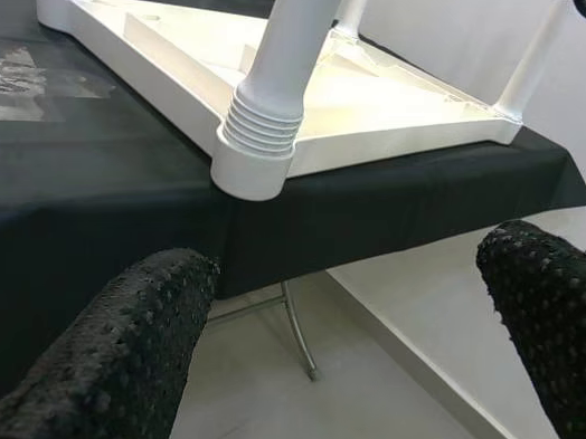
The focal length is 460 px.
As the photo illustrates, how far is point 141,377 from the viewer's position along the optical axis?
0.066m

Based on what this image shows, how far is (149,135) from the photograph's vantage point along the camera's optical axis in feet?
1.183

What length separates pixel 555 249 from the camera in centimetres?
8.0

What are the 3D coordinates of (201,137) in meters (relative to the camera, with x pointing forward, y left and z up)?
(0.353, 0.069, 0.062)

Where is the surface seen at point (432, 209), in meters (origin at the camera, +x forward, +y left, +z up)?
(0.487, -0.151, 0.011)

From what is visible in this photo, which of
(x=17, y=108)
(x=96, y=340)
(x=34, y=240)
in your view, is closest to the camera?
(x=96, y=340)

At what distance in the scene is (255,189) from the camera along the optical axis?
0.313 meters

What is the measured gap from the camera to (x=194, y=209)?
0.979ft

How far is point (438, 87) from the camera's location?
0.730 metres

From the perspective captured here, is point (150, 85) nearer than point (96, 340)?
No

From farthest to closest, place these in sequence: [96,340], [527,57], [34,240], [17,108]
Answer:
[527,57] > [17,108] > [34,240] > [96,340]

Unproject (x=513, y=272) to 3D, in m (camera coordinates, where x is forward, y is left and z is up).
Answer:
(0.086, -0.043, -0.010)

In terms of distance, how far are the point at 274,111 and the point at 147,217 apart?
0.102 metres

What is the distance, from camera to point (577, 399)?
0.066 meters

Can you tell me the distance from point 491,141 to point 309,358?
2.149 ft

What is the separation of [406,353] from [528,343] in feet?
3.695

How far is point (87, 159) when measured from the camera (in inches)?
12.22

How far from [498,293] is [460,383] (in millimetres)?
1072

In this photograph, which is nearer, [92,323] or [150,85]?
[92,323]

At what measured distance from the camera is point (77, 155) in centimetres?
31.1

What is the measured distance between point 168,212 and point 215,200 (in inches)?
1.32

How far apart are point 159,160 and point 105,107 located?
0.296ft
